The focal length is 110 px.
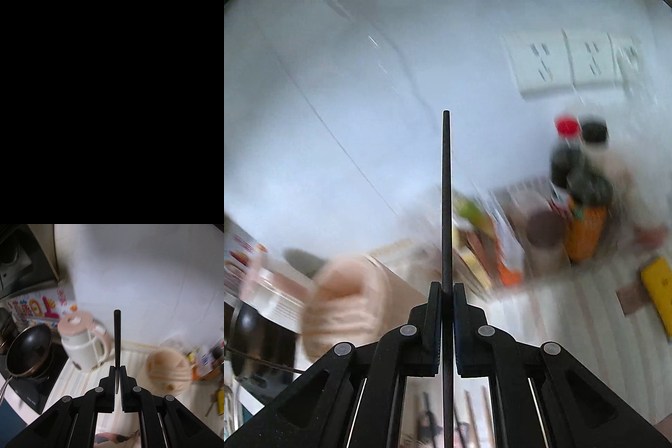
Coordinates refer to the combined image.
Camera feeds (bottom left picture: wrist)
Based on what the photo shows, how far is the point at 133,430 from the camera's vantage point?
0.847 feet

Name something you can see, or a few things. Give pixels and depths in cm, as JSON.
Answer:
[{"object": "black wok", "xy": [28, 348], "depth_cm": 45.0}, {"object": "cooktop", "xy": [34, 388], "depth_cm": 36.0}]

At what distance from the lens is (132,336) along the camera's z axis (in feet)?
1.537

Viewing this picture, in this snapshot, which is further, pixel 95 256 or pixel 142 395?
pixel 95 256

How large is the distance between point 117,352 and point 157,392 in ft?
0.532

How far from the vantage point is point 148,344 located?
18.69 inches

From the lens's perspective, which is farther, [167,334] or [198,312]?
[167,334]

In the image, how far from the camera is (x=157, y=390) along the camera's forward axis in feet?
0.638

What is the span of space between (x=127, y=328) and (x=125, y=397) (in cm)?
38.7

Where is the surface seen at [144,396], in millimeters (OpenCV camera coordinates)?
(22, 42, 63)

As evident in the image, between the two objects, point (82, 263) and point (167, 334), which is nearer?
point (82, 263)

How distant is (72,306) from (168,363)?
42.7cm

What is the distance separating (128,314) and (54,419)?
38.6 cm

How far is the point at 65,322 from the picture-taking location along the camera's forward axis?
0.324 meters

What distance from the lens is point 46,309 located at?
48.9 centimetres

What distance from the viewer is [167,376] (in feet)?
0.707

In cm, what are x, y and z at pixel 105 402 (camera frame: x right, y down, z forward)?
(-0.5, 4.7, 6.4)

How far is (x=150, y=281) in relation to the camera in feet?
0.921
